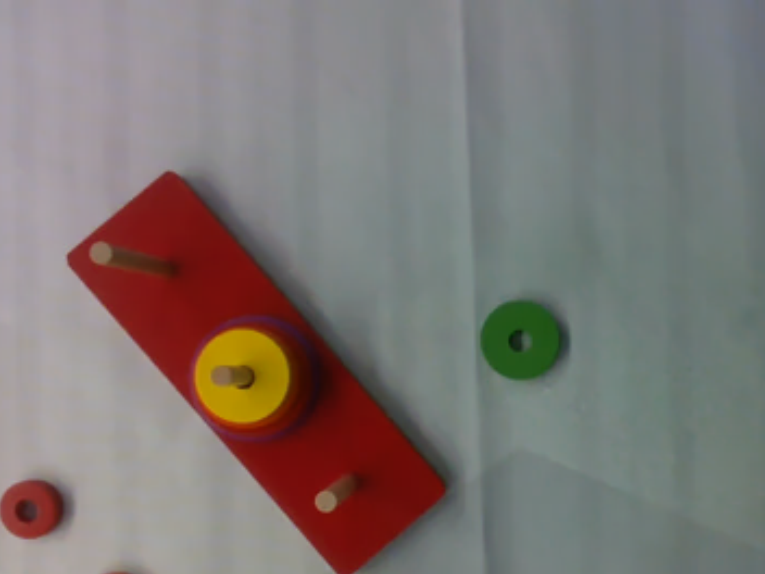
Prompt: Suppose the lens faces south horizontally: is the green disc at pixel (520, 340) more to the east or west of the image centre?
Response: West.

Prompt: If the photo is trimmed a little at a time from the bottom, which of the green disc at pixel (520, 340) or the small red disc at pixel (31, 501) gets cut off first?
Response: The small red disc.

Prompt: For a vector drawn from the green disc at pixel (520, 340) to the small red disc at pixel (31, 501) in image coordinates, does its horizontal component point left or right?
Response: Left.

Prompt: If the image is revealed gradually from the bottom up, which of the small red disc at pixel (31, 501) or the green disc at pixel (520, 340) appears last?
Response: The green disc.

